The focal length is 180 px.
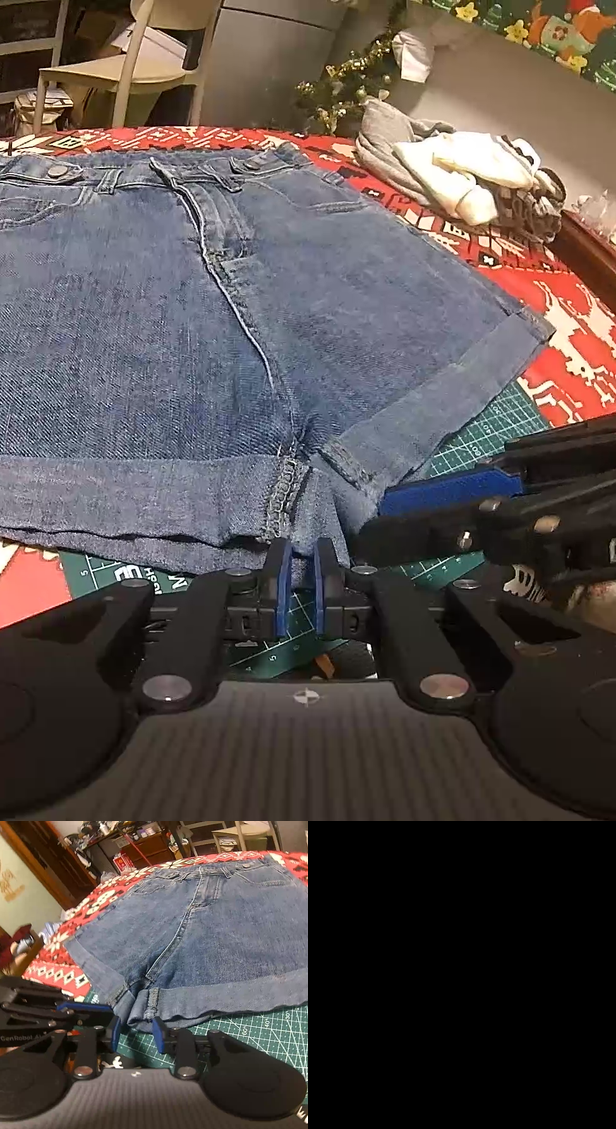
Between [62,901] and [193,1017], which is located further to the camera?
[62,901]

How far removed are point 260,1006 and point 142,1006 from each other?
114mm

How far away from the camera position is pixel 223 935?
19.9 cm

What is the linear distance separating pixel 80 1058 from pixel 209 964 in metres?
0.161

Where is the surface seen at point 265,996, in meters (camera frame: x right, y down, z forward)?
(0.103, 0.019, 0.137)

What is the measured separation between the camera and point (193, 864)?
40.9 cm

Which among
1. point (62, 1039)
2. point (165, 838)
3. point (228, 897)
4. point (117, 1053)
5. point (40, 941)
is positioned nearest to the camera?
point (62, 1039)

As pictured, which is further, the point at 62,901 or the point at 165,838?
the point at 62,901

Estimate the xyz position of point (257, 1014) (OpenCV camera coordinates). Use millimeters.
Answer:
(96, 35, 138)

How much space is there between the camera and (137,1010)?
0.564 ft

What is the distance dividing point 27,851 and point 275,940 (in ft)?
6.783

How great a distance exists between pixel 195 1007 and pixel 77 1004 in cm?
11.3

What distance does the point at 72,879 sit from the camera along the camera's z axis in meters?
2.278

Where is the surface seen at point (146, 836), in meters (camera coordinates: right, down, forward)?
(-0.037, -1.412, 1.389)

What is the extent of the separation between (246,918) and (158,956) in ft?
0.424

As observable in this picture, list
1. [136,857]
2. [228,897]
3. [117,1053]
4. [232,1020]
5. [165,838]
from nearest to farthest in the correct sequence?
[232,1020] < [117,1053] < [228,897] < [165,838] < [136,857]

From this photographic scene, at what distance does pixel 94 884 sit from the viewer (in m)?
1.917

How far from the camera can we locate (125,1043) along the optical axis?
0.585 feet

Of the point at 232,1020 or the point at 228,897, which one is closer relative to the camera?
the point at 232,1020

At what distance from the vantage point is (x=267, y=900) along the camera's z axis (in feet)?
0.660

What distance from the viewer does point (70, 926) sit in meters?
0.467

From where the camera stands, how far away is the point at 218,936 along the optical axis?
20.0 cm

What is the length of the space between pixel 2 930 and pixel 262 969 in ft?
5.730
